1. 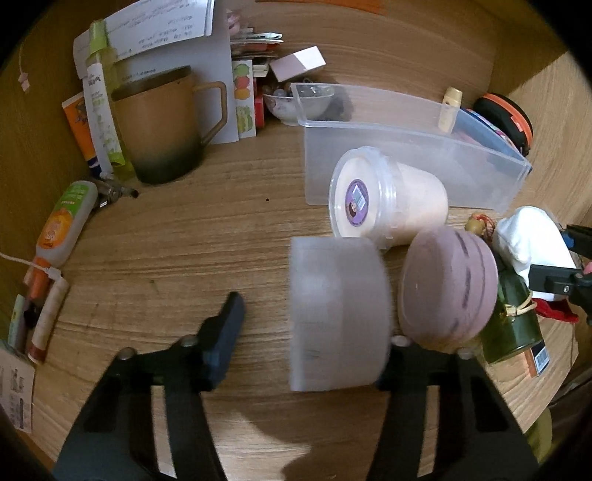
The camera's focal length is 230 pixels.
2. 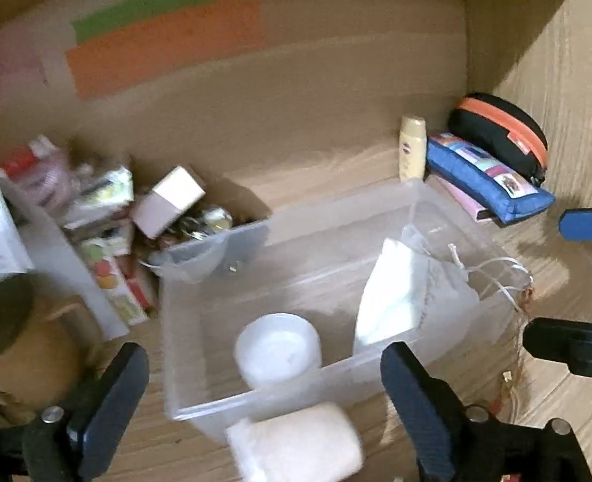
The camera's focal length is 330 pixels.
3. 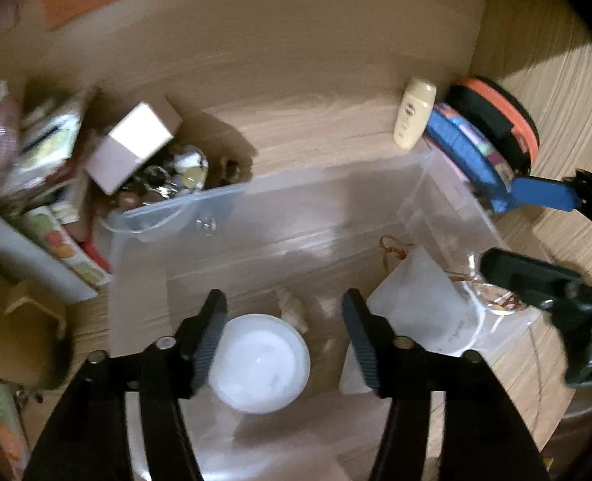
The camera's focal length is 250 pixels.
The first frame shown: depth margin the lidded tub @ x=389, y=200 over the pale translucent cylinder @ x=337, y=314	4 cm
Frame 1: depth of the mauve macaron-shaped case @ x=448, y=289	8 cm
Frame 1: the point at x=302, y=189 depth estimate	20 cm
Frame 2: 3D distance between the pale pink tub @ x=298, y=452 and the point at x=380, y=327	11 cm
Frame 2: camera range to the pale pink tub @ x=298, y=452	15 cm
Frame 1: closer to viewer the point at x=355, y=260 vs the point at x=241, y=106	the point at x=355, y=260
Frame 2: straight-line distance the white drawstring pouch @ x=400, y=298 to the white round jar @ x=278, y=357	10 cm
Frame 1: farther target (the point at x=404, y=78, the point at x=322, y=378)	the point at x=404, y=78
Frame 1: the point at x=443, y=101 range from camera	33 cm
